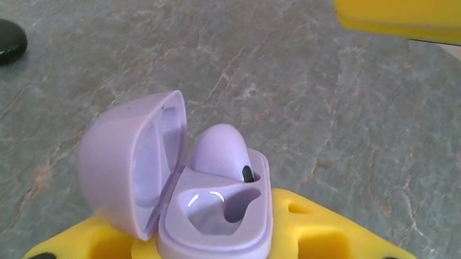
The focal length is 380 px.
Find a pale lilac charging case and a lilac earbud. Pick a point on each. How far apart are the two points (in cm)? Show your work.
Pale lilac charging case: at (211, 221), depth ≈ 7.2 cm
Lilac earbud: at (220, 155), depth ≈ 8.2 cm
Offset in the image plane ≈ 1.1 cm
Depth offset = 8.2 - 7.2 = 1.0 cm
Total distance = sqrt(offset in the image plane^2 + depth offset^2) = sqrt(1.1^2 + 1.0^2) = 1.5 cm
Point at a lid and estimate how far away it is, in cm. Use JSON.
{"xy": [133, 147], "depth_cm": 6.1}
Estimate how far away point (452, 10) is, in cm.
7.0
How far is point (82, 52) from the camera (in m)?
0.36
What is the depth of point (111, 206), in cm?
6.1
